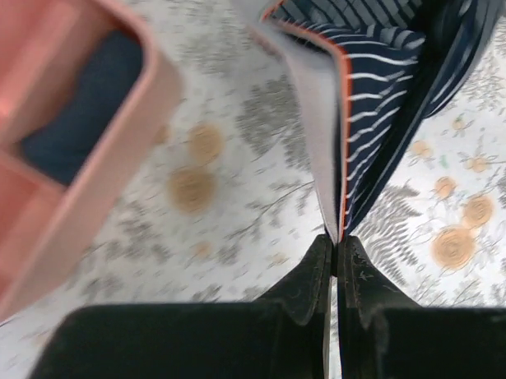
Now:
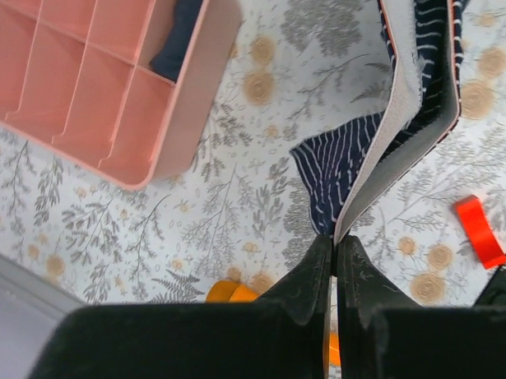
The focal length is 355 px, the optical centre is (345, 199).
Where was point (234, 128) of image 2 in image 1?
[146, 237]
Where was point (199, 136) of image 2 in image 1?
[89, 241]
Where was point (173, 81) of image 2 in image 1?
[58, 184]
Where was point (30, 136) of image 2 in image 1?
out of view
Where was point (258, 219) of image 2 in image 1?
hidden
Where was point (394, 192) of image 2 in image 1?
hidden
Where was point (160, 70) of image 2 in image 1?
[37, 163]
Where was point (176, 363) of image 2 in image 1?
on the gripper
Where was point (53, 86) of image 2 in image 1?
out of view
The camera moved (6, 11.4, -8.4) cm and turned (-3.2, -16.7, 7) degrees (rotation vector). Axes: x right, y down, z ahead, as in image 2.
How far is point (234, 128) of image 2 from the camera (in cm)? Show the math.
Same point in image 1: (146, 237)
Lens distortion: small
Without the rotation = (146, 237) rotated by (3.2, 16.7, -7) degrees = (270, 229)
Shift in y = 229 − 128 = 101 px
Pixels from centre = 229 − 199 = 30 px
Depth = (focal length × move down − pixels from centre × move ahead) ÷ shift = (355 × 11.4 − 30 × (-8.4)) ÷ 101 = (4047 − (-252)) ÷ 101 = 4299 ÷ 101 = 42.6 cm
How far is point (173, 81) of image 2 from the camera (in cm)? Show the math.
Same point in image 1: (58, 184)
Lens distortion: small
Without the rotation = (58, 184) rotated by (3.2, 16.7, -7) degrees = (198, 192)
Shift in y = 192 − 81 = 111 px
Pixels from centre = 192 − 199 = -7 px
Depth = (focal length × move down − pixels from centre × move ahead) ÷ shift = (355 × 11.4 − (-7) × (-8.4)) ÷ 111 = (4047 − 58.8) ÷ 111 = 3988.2 ÷ 111 = 35.9 cm
